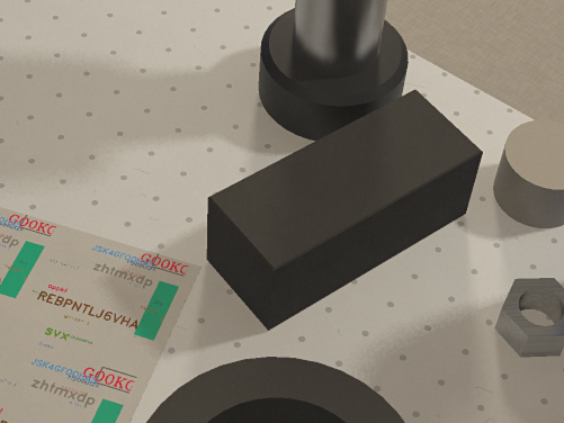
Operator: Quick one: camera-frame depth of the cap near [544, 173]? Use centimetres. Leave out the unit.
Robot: 58.8
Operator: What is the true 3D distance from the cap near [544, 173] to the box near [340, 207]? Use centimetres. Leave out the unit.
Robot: 11.0
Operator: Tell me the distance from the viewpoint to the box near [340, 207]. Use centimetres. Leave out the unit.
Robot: 54.5
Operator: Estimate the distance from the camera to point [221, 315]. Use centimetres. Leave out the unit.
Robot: 56.3
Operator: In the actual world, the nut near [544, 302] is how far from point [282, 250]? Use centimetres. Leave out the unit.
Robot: 13.0
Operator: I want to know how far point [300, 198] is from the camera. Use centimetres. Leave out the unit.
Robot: 54.7
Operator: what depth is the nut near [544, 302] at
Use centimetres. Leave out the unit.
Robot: 56.8
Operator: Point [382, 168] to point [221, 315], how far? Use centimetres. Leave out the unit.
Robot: 9.9
